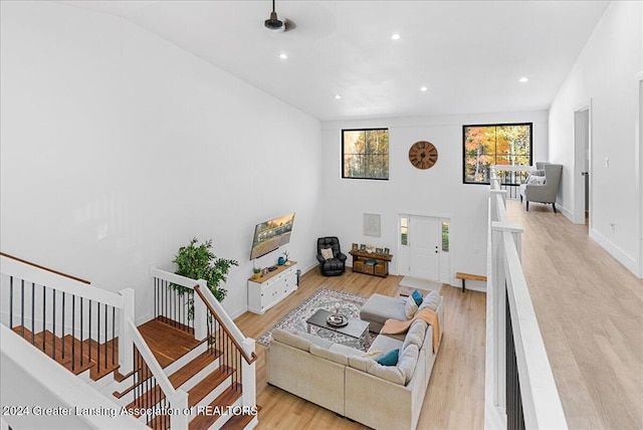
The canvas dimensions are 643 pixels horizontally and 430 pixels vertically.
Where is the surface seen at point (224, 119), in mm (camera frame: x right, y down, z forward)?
(-1835, -1816, 6465)

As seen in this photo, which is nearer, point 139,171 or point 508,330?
point 508,330

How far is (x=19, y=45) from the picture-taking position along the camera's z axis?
3707 mm

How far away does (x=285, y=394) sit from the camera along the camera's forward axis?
5.05 meters

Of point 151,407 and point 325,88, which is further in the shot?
point 325,88

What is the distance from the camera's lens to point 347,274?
9.86 metres

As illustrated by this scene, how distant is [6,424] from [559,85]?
748 centimetres

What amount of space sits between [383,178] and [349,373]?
20.5ft

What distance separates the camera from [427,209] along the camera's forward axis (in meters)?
9.11

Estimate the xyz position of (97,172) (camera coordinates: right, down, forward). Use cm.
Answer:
(-295, -56, 450)

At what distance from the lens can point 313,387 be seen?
15.6 ft

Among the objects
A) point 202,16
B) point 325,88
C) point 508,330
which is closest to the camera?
point 508,330

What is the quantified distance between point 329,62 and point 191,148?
270 centimetres

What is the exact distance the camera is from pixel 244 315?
23.9 feet

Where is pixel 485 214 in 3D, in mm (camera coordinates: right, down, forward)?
(4002, -12, 8320)

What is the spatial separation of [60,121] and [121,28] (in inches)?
62.1

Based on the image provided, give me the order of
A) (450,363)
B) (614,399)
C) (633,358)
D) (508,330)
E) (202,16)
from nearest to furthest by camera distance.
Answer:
(614,399), (633,358), (508,330), (202,16), (450,363)

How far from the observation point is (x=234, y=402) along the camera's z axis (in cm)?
450

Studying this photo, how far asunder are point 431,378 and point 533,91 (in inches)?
212

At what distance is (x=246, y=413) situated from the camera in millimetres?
4438

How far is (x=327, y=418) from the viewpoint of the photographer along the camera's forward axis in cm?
461

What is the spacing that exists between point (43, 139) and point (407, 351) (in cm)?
520

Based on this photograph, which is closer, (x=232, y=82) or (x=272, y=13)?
(x=272, y=13)
